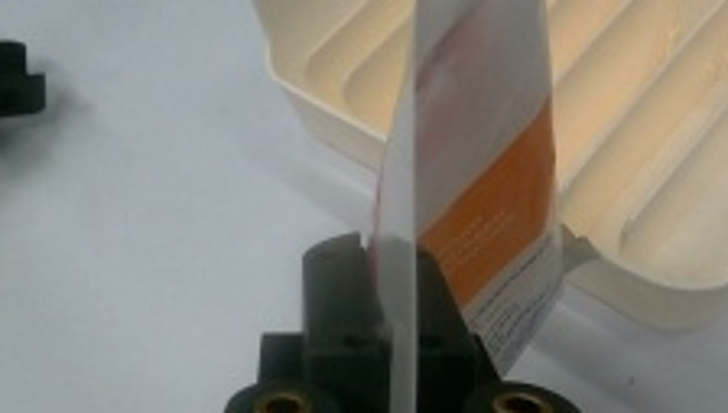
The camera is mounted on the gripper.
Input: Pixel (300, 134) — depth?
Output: 38.1 centimeters.
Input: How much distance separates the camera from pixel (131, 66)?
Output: 45.0 centimeters.
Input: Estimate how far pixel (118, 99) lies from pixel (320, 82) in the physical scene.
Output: 17.3 centimeters.
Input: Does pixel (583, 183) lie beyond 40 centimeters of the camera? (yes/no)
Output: No.
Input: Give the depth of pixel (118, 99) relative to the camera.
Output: 43.4 centimeters.
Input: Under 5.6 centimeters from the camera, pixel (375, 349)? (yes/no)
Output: No.
